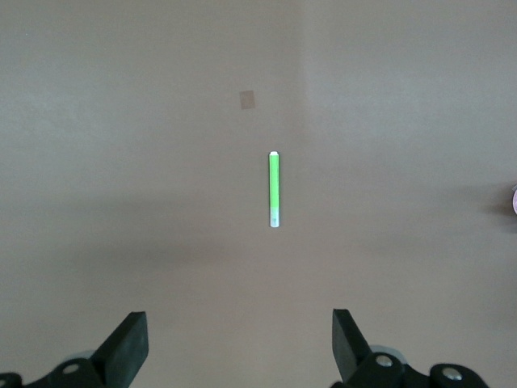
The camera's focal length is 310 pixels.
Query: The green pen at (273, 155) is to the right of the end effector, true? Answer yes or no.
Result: yes
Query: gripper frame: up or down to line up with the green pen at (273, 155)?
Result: up
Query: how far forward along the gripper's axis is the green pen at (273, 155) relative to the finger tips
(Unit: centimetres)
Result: 38.5
